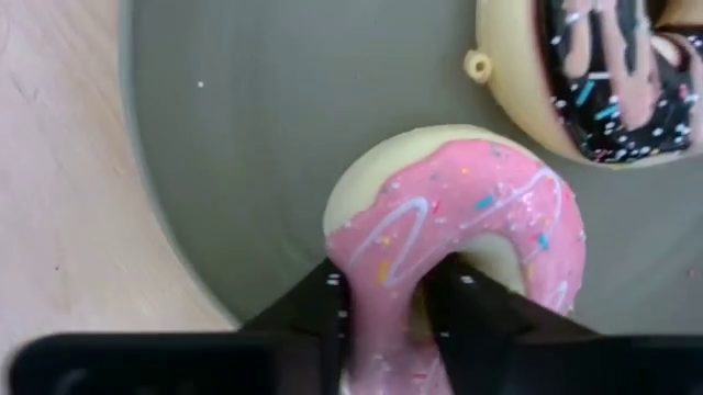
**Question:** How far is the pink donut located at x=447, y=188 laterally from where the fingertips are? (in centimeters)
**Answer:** 1.1 right

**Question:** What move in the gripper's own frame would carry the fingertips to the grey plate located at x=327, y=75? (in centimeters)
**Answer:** 1.8 left, 5.3 up, 1.7 forward

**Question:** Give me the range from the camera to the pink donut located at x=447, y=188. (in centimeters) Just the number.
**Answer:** 7.9

